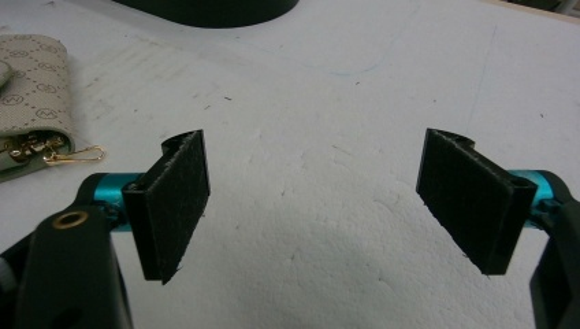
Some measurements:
which farther pixel (353, 255) or pixel (188, 200):
Pixel (353, 255)
pixel (93, 159) distance from viewpoint:
15.8 cm
pixel (538, 288) ↔ pixel (93, 159) distance:
18.8 cm
front-most of pixel (439, 144), pixel (305, 272):
Pixel (439, 144)
